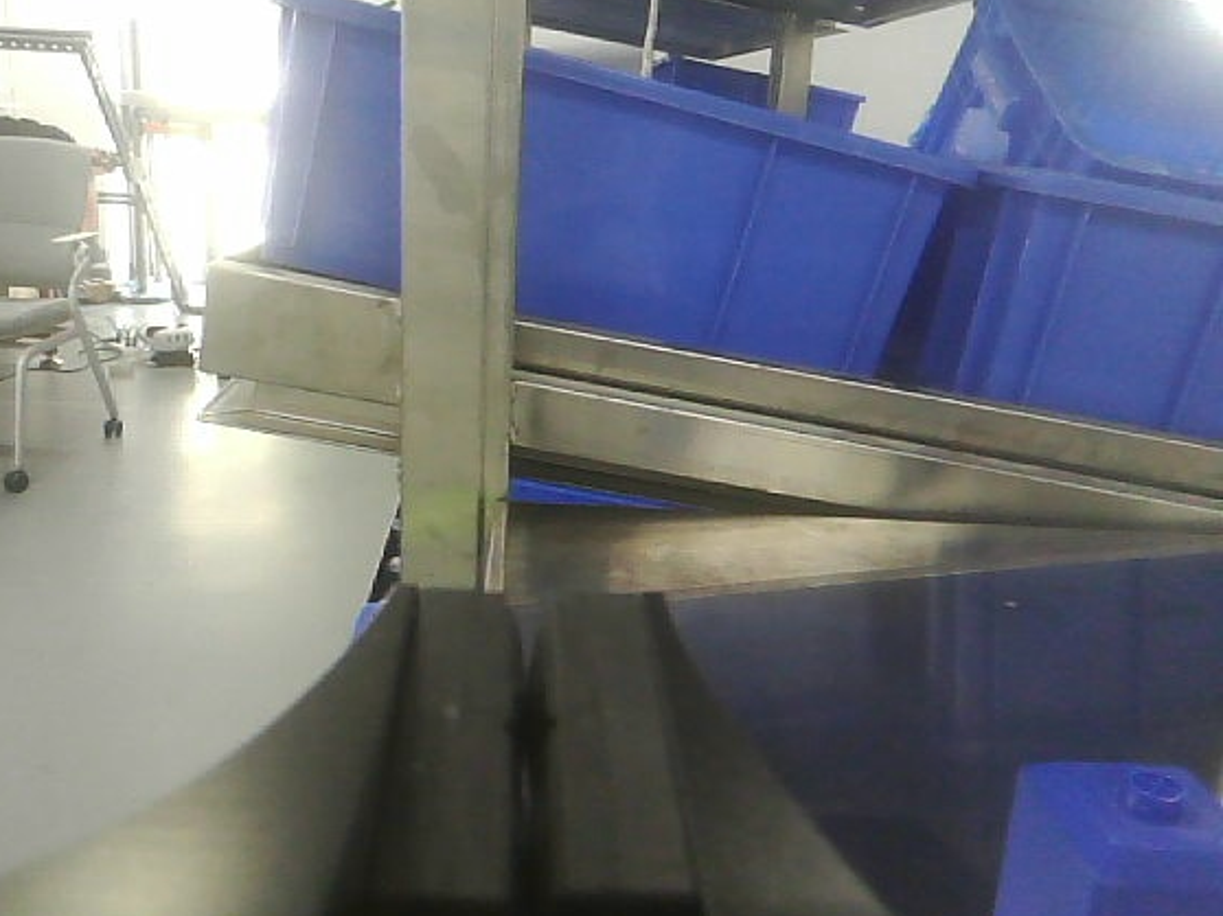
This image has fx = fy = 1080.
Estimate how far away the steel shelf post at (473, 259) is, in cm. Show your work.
Actual size ≈ 6.1 cm
Endpoints: (405, 259), (514, 259)
Size in pixels = 514 - 405 = 109 px
Depth = focal length * actual size / size in pixels = 1080 * 6.1 / 109 = 60.4 cm
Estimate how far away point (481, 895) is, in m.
0.074
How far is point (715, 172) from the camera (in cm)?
71.7
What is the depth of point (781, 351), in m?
0.745
